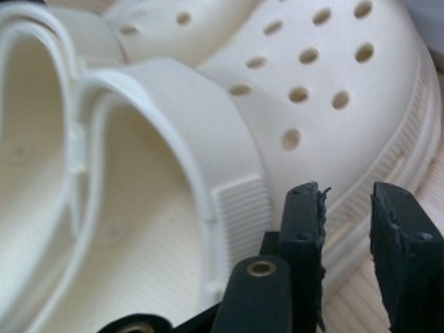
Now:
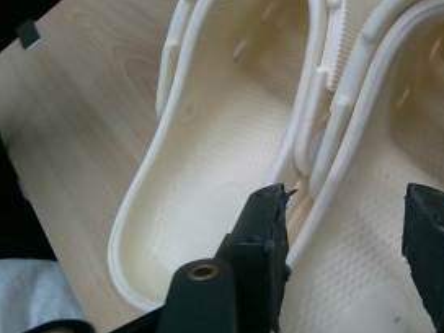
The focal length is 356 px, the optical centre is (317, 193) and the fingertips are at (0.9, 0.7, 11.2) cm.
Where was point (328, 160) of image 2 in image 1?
[79, 216]
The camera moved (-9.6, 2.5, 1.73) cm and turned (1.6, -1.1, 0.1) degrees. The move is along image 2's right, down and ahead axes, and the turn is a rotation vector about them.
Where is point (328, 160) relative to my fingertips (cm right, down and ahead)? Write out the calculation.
Same point in image 1: (79, 216)
Lens distortion: small
With the camera's turn undone = (79, 216) rotated by (-1.6, 1.1, -0.1) degrees = (88, 226)
Shift in x = 88 − 328 = -240 px
Pixels from centre = 88 − 317 = -229 px
Depth = (focal length × move right − pixels from centre × move ahead) ÷ shift = (356 × (-9.6) − (-229) × 1.73) ÷ (-240) = (-3417.6 − (-396.17)) ÷ (-240) = -3021.43 ÷ (-240) = 12.6 cm
Right of the camera = (x − centre x) × depth ÷ focal length = (328 − 317) × 12.6 ÷ 356 = 0.4 cm
Down from the camera = (y − centre y) × depth ÷ focal length = (160 − 193) × 12.6 ÷ 356 = -1.2 cm
From the fingertips = (right, down, depth) − fingertips = (0.4, -1.2, 12.6) − (0.9, 0.7, 11.2) = (-0.5, -1.9, 1.4) cm
If I closed now, would that point be between the fingertips? no
